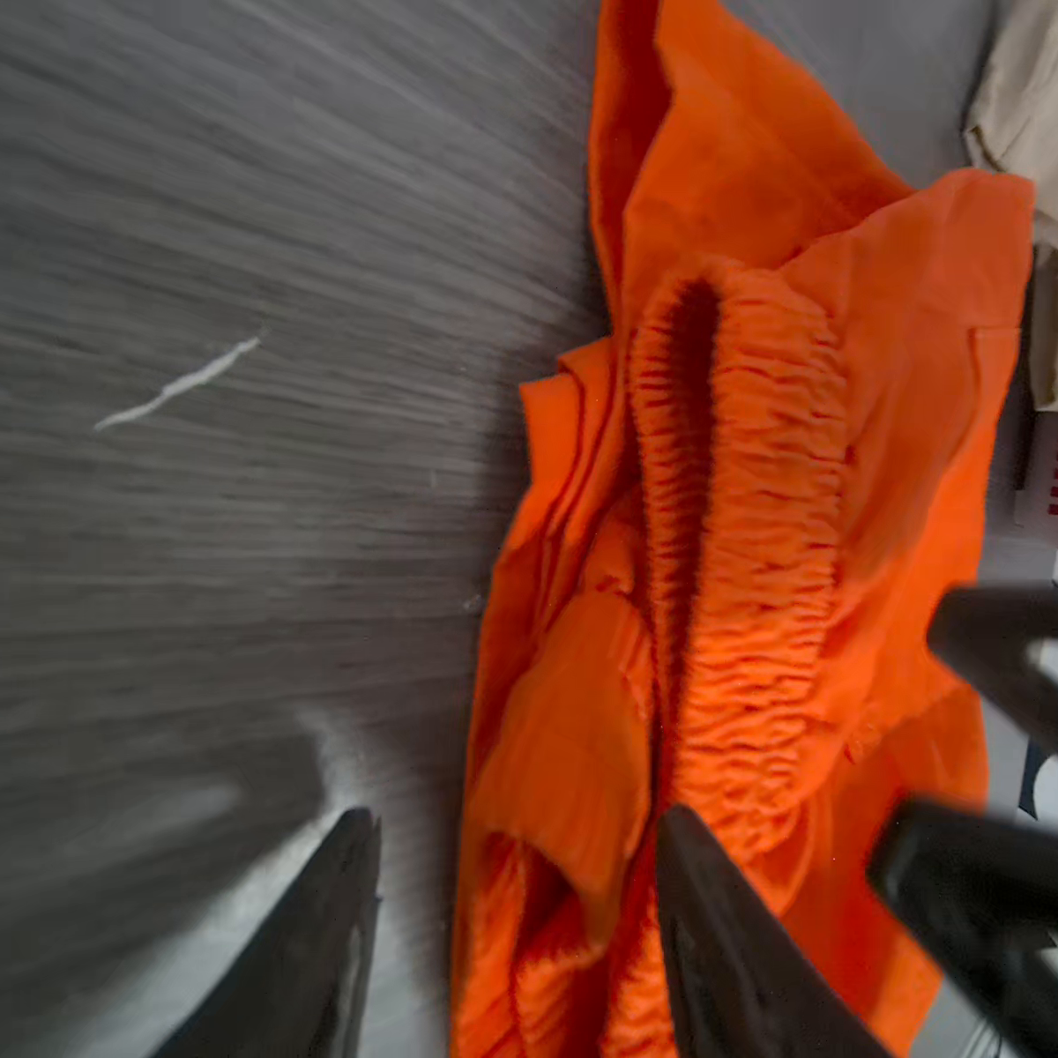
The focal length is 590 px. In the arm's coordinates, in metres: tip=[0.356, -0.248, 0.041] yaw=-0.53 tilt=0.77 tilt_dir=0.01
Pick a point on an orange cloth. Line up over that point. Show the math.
Orange cloth: pixel (747, 531)
Going straight down, the gripper lands at: (480, 831)
Offset right in the picture ≈ 0.044 m
Offset up in the picture ≈ 0.046 m
Picture right, in the arm's axes = (cos(yaw), sin(yaw)) = (cos(-0.53), sin(-0.53)) = (0.863, -0.506)
Picture up, in the arm's axes = (-sin(yaw), cos(yaw)) = (0.506, 0.863)
Move = offset right × picture right + offset up × picture up = 0.044 × (0.863, -0.506) + 0.046 × (0.506, 0.863) = (0.061, 0.017) m
Target = tip + move = (0.356, -0.248) + (0.061, 0.017) = (0.417, -0.231) m
Length of the move = √(0.061² + 0.017²) = 0.063 m
Lined up to begin with (within 0.02 m)? 0.063 ≥ 0.02, so no
